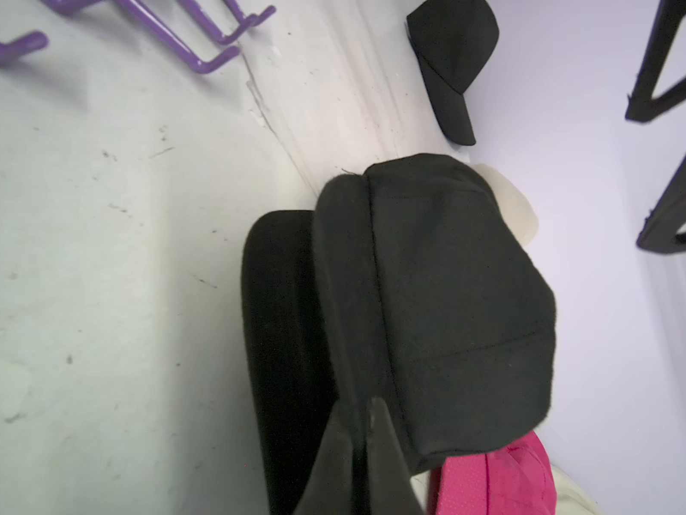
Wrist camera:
Between point <189, 182> and point <191, 321>, how far is it? Measure in centimetres. Number only.

5.9

Estimate the distance from the camera to point <392, 451>. Measure in centimetres. Number only.

7.1

Give me the range from the camera to point <189, 182>. Measure in centimetres. Number only.

13.7

How much more depth does point <410, 193> have than point <186, 310>? Measure in centimetres. Number only.

4.1

Give me the depth of point <257, 168>. Measure in centimetres. Number only.

16.6

What's the z-distance of point <239, 292> from the camera? Measure in centimetres. Number only.

14.6

what's the real distance point <410, 193> to point <392, 451>
Measure in centimetres. Number only.

12.8

